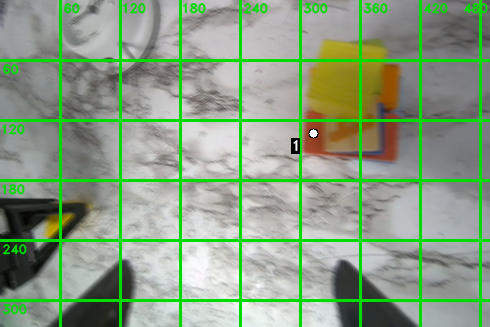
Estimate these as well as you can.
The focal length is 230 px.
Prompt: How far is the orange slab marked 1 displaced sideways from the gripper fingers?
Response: right 60 mm

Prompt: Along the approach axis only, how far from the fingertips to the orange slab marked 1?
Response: about 95 mm

